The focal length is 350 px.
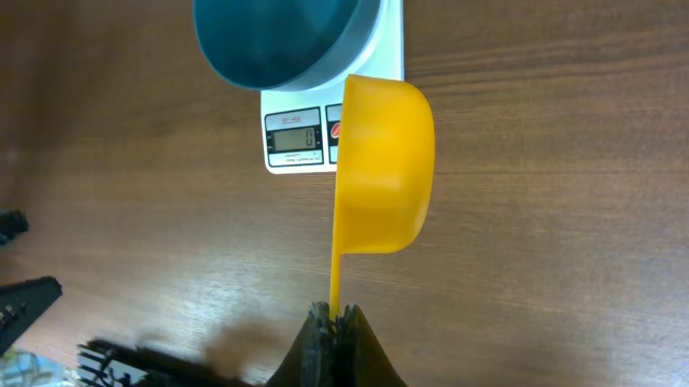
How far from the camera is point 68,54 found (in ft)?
1.937

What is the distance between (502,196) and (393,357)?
180 millimetres

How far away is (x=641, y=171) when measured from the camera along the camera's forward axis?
246 millimetres

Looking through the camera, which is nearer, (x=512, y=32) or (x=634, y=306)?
(x=634, y=306)

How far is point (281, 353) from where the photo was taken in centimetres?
38.9

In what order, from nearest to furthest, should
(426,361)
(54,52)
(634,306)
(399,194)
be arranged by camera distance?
(399,194) < (634,306) < (426,361) < (54,52)

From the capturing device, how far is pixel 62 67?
59.8 cm

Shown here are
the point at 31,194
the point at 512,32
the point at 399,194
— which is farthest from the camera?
the point at 31,194

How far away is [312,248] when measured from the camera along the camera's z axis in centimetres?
36.9

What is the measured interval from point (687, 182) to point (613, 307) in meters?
0.100

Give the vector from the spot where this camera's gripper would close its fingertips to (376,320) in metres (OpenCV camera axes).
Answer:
(0.034, 0.089, 0.243)

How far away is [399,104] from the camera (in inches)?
3.85

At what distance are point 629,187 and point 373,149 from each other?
25.1cm

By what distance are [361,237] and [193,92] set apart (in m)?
0.427

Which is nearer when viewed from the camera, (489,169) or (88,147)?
(489,169)

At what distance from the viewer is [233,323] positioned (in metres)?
0.421

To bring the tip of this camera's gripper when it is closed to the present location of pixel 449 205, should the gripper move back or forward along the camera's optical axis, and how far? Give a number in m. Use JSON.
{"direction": "forward", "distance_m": 0.211}

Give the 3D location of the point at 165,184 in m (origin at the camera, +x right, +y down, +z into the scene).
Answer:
(-0.241, -0.012, 0.476)

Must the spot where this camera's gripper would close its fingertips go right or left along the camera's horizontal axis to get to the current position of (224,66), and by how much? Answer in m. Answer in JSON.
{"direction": "left", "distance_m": 0.101}

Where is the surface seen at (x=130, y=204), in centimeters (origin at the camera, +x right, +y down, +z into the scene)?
(-31.0, 1.8, 51.1)

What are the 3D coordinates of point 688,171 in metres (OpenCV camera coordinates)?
(0.235, -0.015, 0.235)

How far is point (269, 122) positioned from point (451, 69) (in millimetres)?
186

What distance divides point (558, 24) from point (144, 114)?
1.654 ft

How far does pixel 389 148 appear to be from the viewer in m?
0.095

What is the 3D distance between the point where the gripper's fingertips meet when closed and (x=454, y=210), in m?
0.232

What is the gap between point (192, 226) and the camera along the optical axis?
0.452 meters

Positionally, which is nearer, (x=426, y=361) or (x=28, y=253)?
(x=426, y=361)
